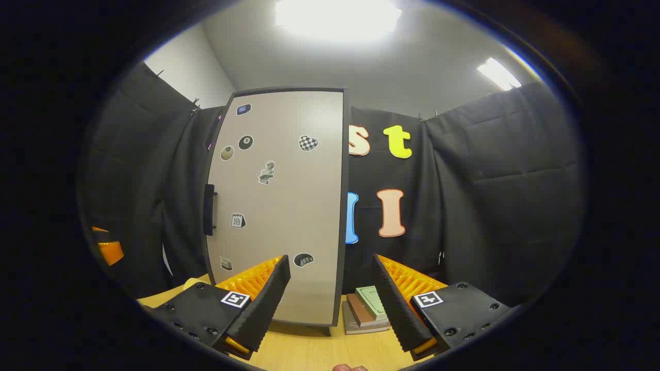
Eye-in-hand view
### Estimate depth: point (265, 201).
14 in

### What distance separates point (319, 264) from the camera?
14 in

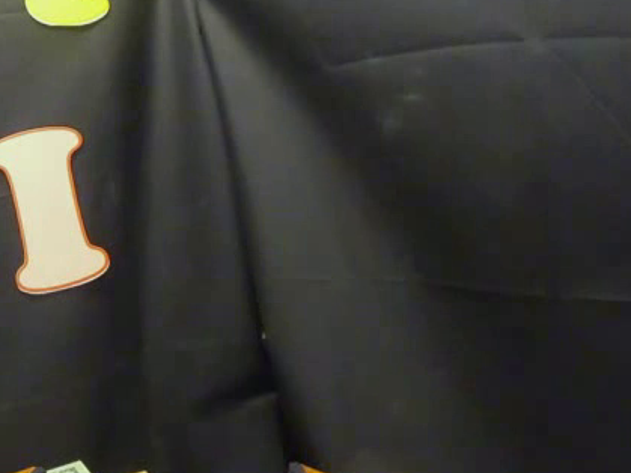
### Estimate depth: point (68, 270).
28 in

### What distance separates point (291, 119) from the camera?
28 in

